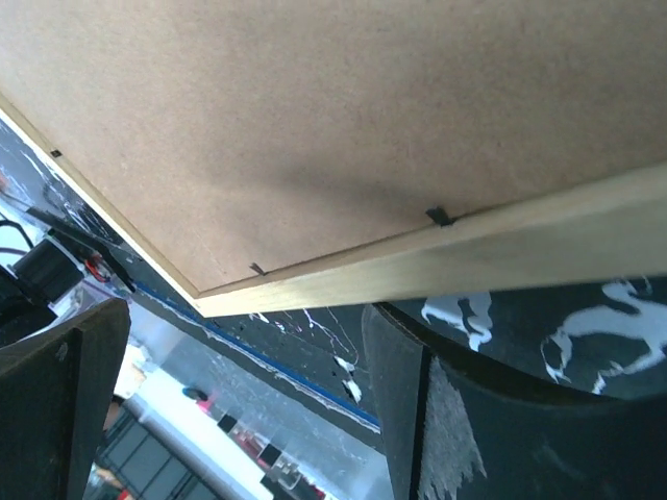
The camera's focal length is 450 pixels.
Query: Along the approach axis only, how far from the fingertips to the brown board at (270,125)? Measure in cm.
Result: 2.7
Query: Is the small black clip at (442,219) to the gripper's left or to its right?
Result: right
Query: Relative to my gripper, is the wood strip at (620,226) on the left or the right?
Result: right
